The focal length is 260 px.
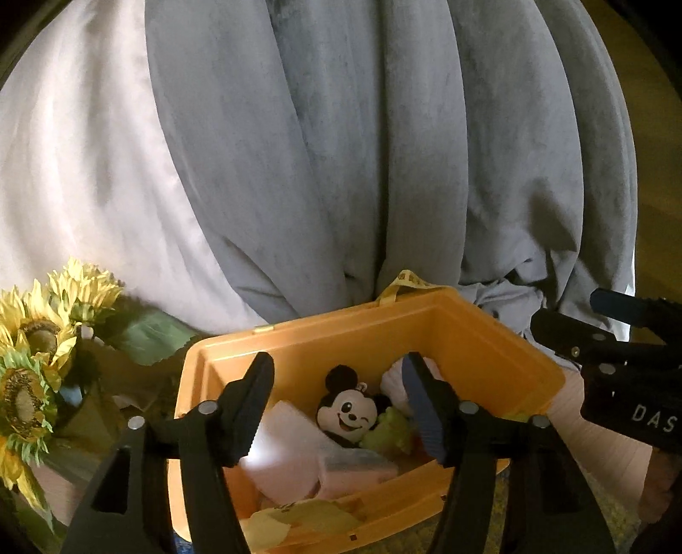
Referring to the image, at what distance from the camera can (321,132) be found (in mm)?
210

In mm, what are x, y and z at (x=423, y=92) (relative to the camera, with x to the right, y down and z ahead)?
(85, -195, 195)

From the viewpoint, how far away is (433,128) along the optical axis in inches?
8.43

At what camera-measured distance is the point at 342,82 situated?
19.0cm

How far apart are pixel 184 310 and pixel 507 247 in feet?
1.509

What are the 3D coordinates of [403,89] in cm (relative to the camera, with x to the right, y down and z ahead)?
(6.6, -19.9, 19.8)

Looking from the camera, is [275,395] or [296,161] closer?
[296,161]

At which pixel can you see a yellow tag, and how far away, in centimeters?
[409,281], 26.8 centimeters

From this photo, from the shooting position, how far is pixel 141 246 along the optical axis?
22.4cm

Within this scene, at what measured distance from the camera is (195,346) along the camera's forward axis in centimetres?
22.2

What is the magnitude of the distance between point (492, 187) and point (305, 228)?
25.9 centimetres

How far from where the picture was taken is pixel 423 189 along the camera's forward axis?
0.820 ft

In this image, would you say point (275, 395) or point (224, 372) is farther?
point (275, 395)

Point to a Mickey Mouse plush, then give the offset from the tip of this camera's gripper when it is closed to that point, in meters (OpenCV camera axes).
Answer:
(348,411), offset (0.011, 0.086, 0.108)

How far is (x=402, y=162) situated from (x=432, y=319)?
179 millimetres

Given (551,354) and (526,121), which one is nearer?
(526,121)

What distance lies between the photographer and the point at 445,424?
0.227 feet

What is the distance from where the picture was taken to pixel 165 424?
0.067 m

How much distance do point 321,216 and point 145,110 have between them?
10.25 inches

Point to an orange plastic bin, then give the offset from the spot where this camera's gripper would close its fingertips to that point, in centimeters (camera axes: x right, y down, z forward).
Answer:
(447, 337), offset (12.7, 2.0, 14.8)
